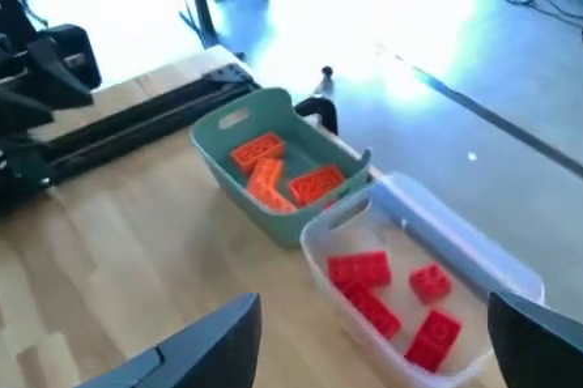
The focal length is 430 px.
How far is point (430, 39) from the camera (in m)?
2.47
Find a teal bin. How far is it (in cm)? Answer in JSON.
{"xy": [259, 113], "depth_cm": 56.1}
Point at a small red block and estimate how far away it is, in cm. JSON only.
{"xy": [430, 286], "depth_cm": 43.3}
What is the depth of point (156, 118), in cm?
63.4
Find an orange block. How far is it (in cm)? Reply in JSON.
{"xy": [266, 148], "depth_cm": 56.5}
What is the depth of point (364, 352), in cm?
41.4
